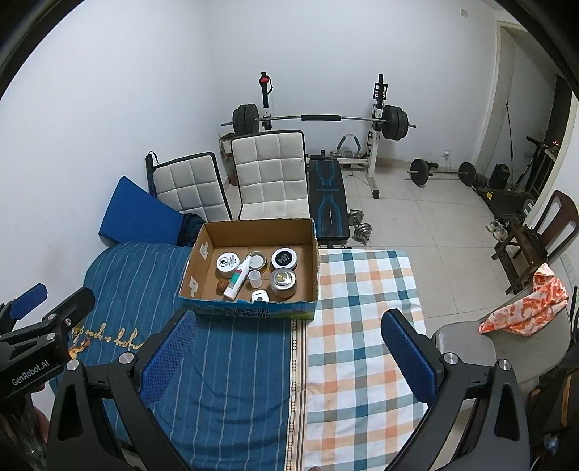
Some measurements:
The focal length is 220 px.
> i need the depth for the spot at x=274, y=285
About 54.0 centimetres.
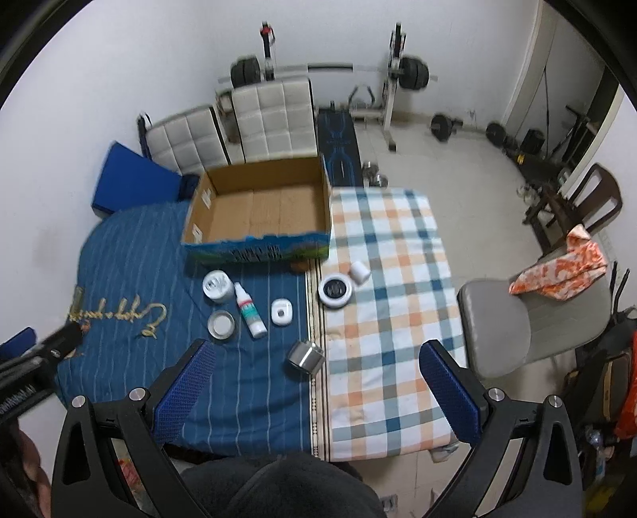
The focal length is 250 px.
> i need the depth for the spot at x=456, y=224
About 145.8 centimetres.
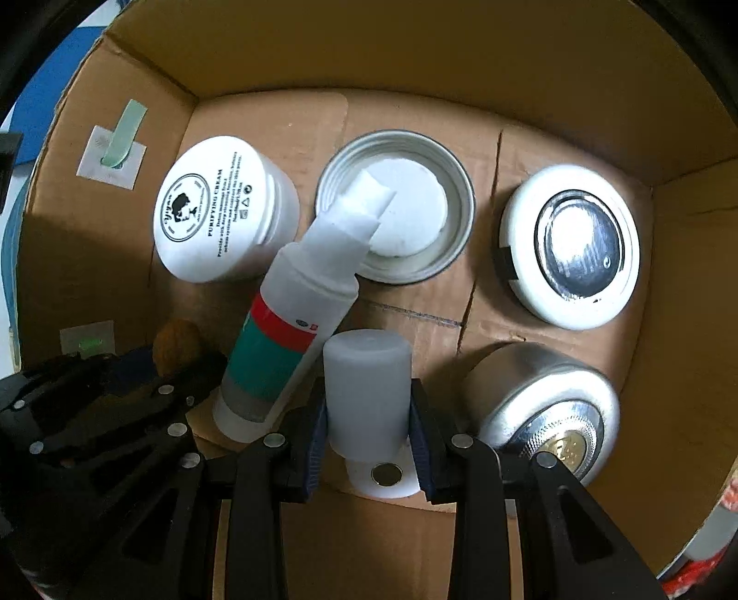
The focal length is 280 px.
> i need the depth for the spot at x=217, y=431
About 15.4 centimetres.
